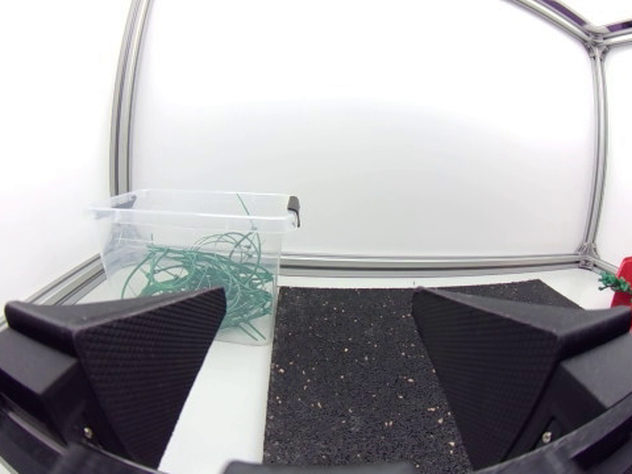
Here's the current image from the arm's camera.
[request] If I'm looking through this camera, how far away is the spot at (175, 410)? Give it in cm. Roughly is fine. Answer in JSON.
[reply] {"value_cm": 8}
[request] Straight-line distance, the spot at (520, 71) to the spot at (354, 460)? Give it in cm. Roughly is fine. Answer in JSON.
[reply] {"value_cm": 86}
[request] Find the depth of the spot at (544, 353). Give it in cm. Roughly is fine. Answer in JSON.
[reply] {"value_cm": 5}
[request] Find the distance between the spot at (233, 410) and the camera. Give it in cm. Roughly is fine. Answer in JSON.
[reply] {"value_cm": 26}
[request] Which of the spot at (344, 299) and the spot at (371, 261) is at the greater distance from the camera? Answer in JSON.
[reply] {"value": "spot at (371, 261)"}
